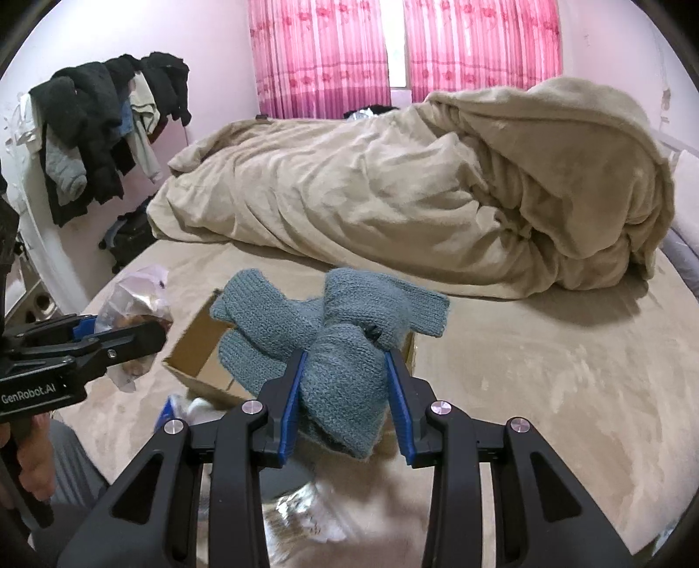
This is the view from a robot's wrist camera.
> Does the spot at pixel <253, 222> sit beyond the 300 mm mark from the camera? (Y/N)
Y.
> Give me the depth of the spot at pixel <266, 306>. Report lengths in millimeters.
From where the picture was taken, the spot at pixel <266, 306> is about 131 mm away.
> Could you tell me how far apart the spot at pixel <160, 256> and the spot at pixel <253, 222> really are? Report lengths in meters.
From the spot at pixel <160, 256> to the spot at pixel <253, 222> it is 0.301 m.
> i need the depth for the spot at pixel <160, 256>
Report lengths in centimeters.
From the lens, the spot at pixel <160, 256> is about 54.9 cm away.
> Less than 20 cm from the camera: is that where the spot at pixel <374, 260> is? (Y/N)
N.
